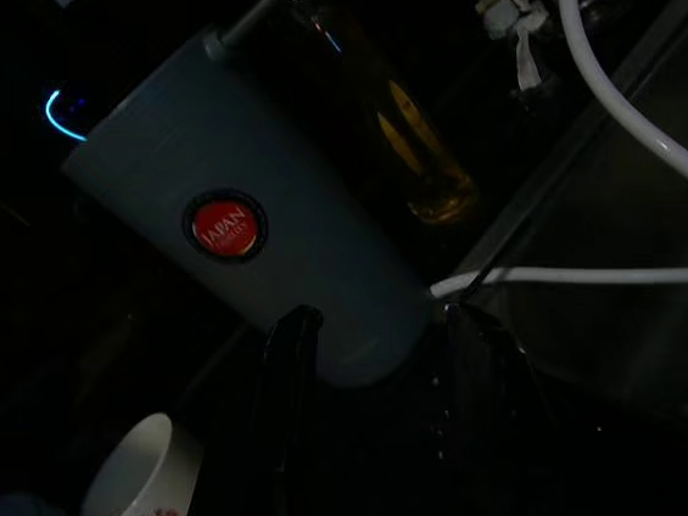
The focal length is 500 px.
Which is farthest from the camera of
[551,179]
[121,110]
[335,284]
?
[551,179]

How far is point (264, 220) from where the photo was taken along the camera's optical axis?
10.53 inches

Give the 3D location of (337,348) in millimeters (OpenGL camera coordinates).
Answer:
(-4, -60, -324)

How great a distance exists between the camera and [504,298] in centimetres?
36.0

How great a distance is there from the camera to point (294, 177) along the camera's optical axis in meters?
0.275

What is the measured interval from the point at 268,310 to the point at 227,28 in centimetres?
15.6

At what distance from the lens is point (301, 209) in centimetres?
28.0

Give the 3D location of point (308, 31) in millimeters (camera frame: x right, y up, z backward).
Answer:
(-24, 153, -329)

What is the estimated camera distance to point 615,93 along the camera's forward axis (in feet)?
0.829

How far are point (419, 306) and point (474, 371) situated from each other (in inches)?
10.63

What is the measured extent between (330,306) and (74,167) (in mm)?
160

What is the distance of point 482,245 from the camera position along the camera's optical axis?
39.1 centimetres

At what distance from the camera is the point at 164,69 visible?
0.230 metres

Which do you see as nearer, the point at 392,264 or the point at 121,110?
the point at 121,110

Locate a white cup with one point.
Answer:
(136, 486)

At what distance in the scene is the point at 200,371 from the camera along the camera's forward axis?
17.63 inches

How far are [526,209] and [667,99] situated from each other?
0.175 m
